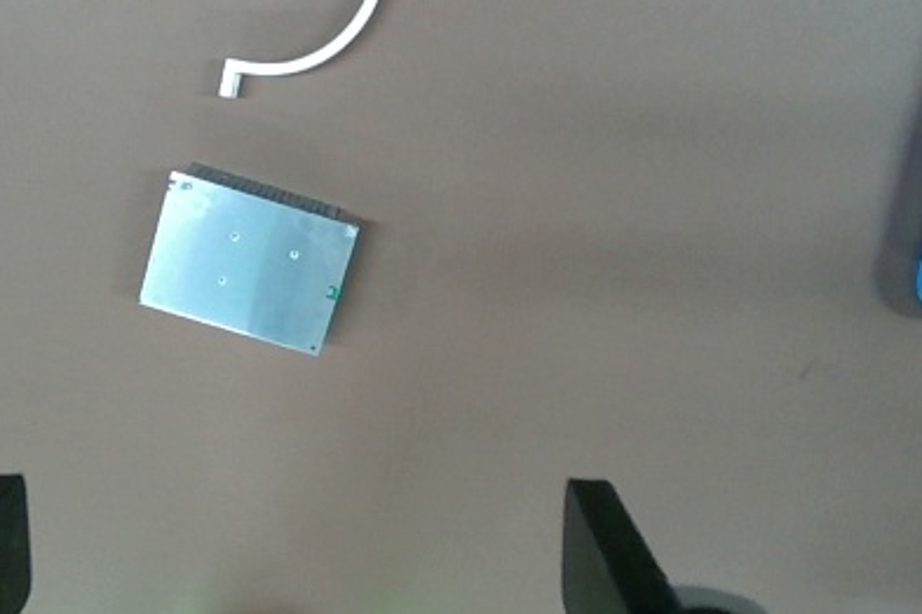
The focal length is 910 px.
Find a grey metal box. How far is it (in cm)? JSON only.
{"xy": [247, 258], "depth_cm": 61.4}
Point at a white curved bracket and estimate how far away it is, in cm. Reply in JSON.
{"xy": [238, 69], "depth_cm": 60.0}
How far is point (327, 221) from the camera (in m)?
0.61
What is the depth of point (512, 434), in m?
0.68
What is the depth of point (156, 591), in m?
0.72
